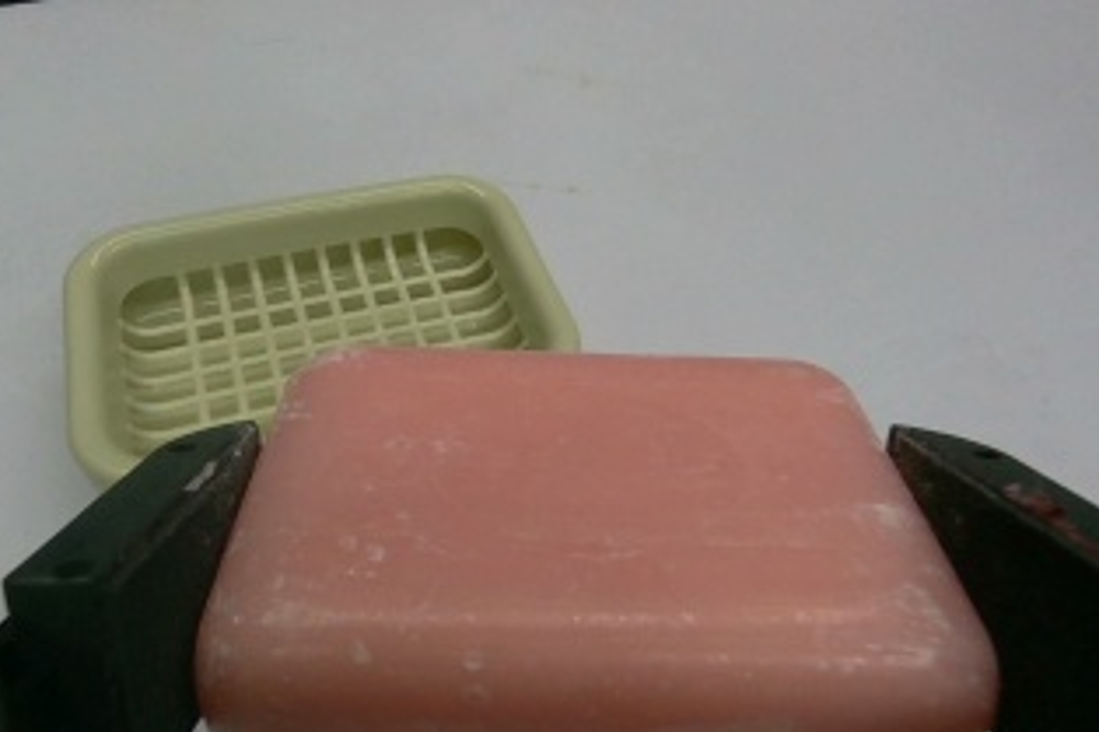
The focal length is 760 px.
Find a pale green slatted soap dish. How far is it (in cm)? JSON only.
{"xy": [211, 295], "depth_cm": 21.8}
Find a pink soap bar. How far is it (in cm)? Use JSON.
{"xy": [589, 583], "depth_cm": 7.1}
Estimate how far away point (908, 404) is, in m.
0.229
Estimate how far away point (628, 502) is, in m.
0.078
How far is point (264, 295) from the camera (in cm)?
21.4
